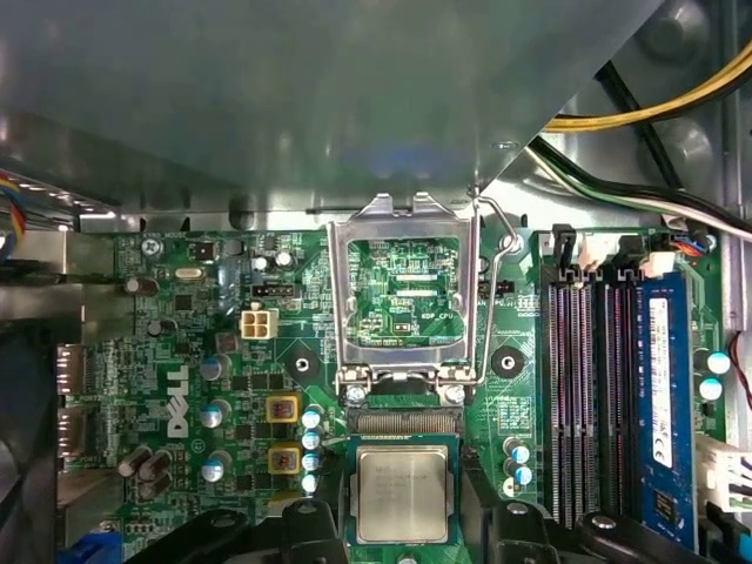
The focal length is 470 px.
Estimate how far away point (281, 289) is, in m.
0.17
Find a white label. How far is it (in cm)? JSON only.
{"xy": [659, 304], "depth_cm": 15.0}
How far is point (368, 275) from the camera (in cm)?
17.2
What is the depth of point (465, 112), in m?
0.09
